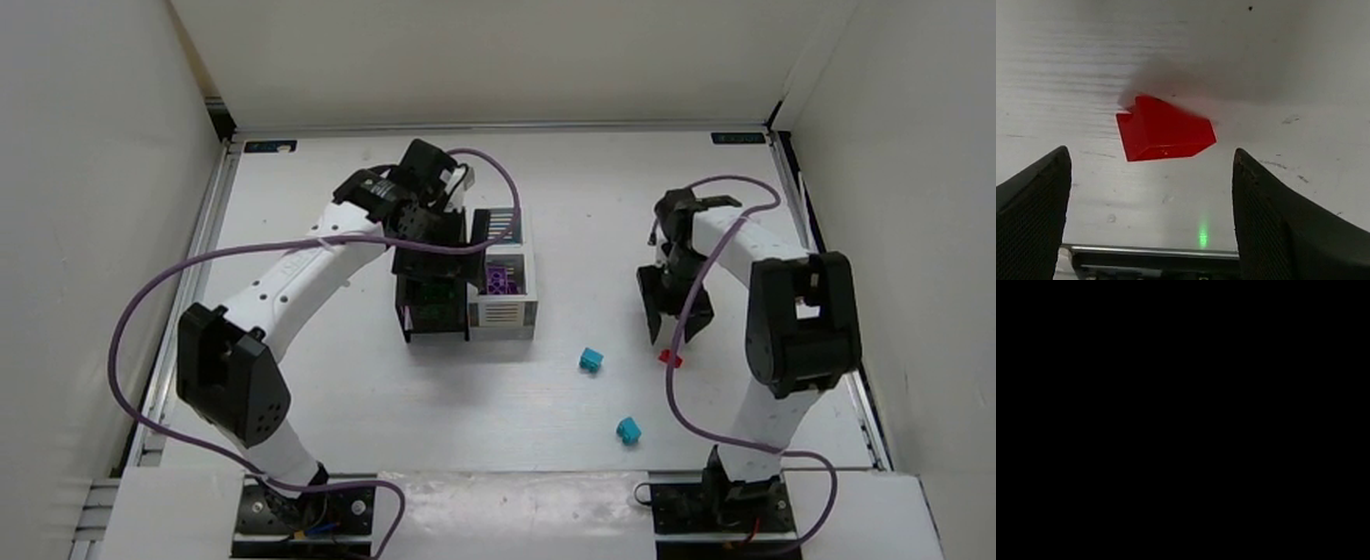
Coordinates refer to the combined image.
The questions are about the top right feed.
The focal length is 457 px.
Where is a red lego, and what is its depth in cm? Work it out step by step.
Pixel: (1166, 129)
Opposite edges: (1119, 130), (1209, 121)
Size in the image = √((1209 - 1119)² + (130 - 121)²) = 90 px
Physical size ≈ 3.5 cm
Distance from the camera = focal length × physical size / size in the image = 457 × 3.5 / 90 = 17.8 cm
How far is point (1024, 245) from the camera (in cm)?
10.0
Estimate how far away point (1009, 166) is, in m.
0.22
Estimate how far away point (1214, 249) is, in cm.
32.6
